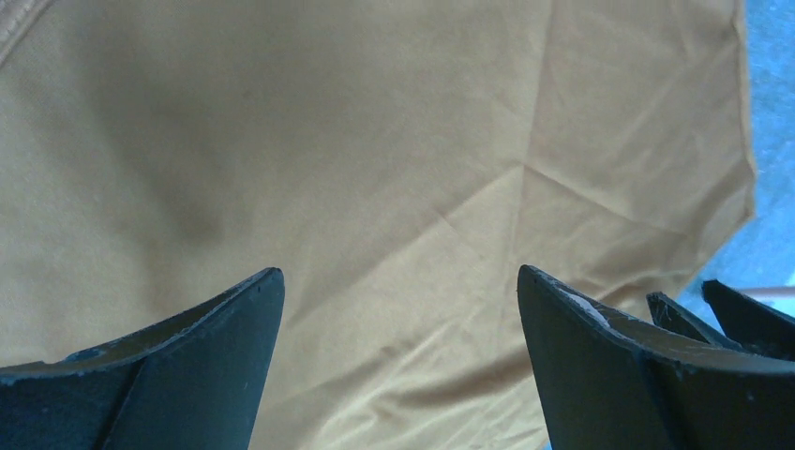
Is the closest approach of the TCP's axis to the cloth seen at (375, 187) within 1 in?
Yes
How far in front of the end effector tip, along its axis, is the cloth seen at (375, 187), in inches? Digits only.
2.0
